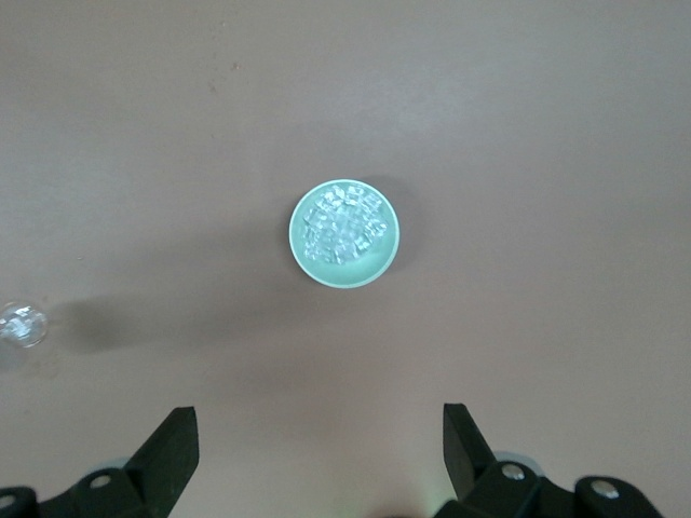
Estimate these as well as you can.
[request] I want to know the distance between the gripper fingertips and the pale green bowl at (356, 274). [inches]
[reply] 14.8 inches.
